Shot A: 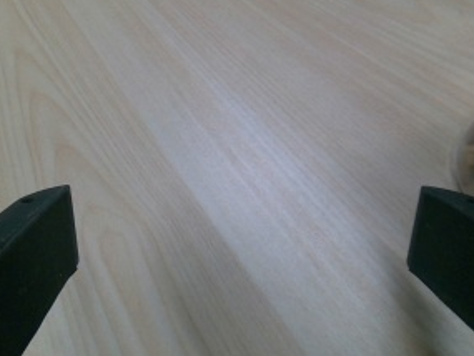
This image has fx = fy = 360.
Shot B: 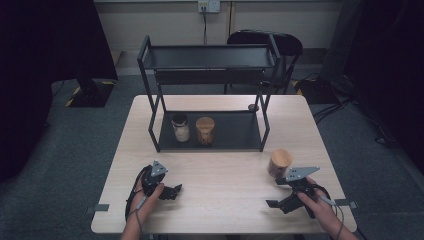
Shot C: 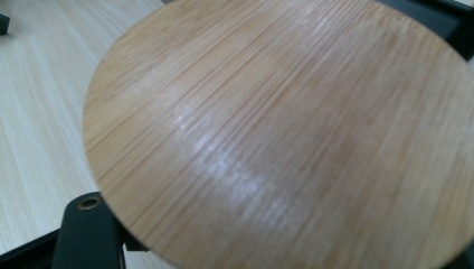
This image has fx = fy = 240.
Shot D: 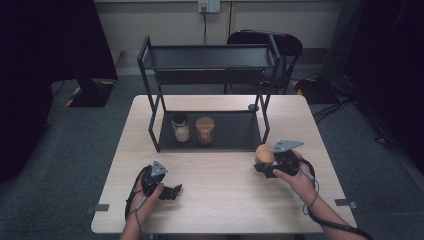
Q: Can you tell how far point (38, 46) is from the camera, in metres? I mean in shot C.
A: It's about 0.23 m away.
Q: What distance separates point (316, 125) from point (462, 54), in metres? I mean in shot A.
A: It comes to 0.07 m.
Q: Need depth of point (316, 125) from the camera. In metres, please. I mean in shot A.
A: It's 0.14 m away.
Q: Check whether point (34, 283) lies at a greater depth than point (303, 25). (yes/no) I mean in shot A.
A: No
